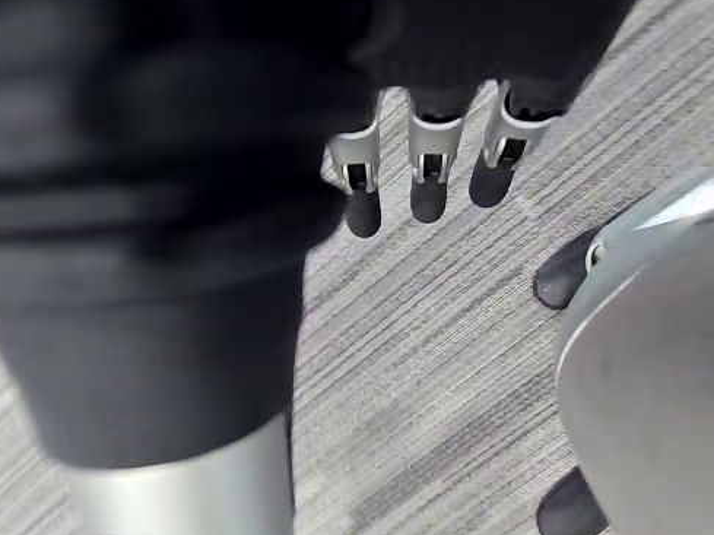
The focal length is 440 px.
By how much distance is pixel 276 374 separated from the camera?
61 millimetres

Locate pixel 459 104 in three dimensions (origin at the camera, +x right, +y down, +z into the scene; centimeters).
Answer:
(2.7, -4.3, 12.2)

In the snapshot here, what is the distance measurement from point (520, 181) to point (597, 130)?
0.105 meters

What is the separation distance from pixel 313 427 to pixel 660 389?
1.713ft

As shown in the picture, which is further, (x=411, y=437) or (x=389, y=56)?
(x=411, y=437)

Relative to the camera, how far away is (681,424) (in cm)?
12.8

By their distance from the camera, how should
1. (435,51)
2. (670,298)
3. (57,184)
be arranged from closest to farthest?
(57,184)
(435,51)
(670,298)

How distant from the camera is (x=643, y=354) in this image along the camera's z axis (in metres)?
0.146

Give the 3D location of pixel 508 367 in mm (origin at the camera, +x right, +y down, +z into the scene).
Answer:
(188, 124, 534)

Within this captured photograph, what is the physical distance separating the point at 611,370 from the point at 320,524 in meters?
0.538

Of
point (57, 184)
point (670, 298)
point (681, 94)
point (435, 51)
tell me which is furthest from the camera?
point (681, 94)

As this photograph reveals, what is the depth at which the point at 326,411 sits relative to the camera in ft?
1.957

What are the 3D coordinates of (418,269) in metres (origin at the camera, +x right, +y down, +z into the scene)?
(0.082, 0.004, 0.590)

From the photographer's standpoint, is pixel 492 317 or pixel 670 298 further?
pixel 492 317

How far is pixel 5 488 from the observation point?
0.747 m

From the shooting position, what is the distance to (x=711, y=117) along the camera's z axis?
51.0cm

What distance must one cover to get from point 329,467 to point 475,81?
593 millimetres

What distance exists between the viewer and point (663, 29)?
543mm

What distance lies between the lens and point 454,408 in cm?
54.6

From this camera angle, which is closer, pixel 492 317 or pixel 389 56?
pixel 389 56

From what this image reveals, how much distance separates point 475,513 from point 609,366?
1.479 feet

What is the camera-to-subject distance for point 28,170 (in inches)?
1.75

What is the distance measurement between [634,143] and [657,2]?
176mm
